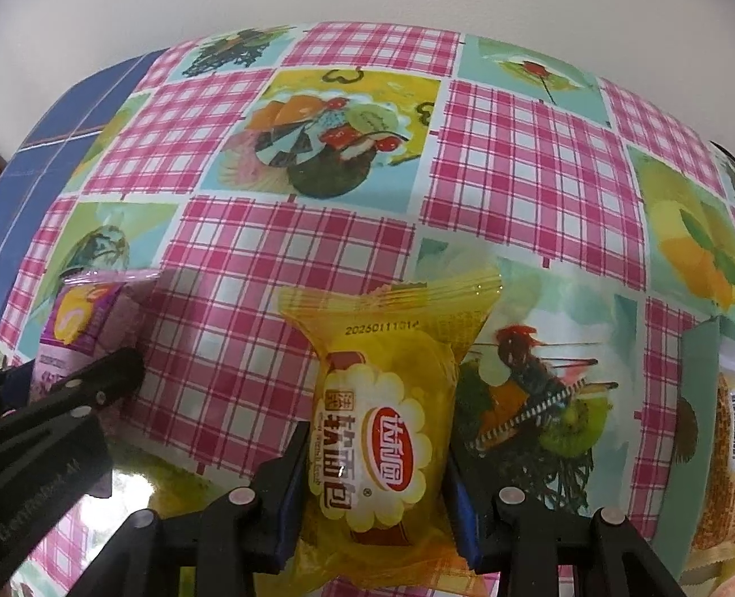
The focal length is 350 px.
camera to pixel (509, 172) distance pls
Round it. The distance between the lens and pixel (509, 172) is 16 cm.
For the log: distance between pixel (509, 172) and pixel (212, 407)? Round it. The distance separating pixel (509, 172) and pixel (212, 407) is roughly 18 cm.
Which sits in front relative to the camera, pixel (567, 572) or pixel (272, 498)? Of pixel (567, 572) and pixel (272, 498), nearest the camera position is pixel (272, 498).
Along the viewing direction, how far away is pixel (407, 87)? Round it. From the viewpoint of this photo, pixel (407, 87) is 19 cm away.
